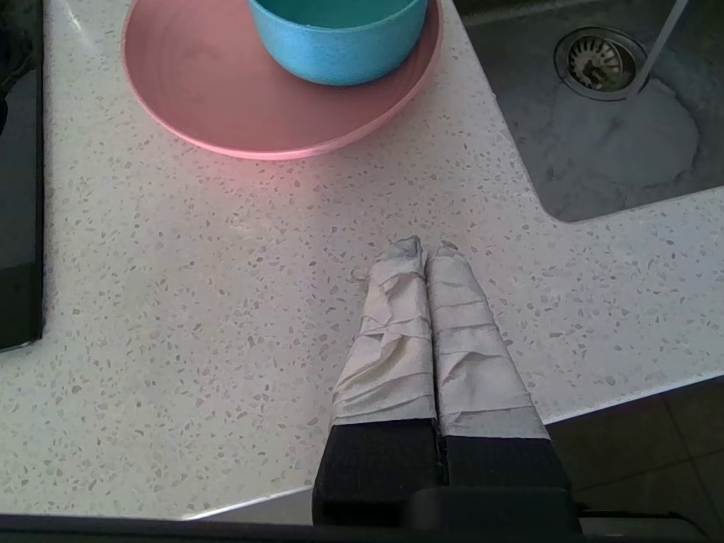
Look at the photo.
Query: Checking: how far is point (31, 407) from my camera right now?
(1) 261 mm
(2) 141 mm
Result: 1
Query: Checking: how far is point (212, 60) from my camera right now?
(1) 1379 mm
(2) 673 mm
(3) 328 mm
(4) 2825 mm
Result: 3
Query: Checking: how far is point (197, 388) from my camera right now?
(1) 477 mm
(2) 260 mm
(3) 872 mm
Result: 2
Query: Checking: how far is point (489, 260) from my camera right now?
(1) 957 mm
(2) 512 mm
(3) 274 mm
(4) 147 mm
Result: 3
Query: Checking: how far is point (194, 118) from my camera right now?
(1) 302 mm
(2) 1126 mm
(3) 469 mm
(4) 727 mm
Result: 1
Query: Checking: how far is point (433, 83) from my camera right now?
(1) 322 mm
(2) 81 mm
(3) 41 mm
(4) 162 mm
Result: 1
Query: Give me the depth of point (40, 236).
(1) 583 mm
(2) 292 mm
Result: 2
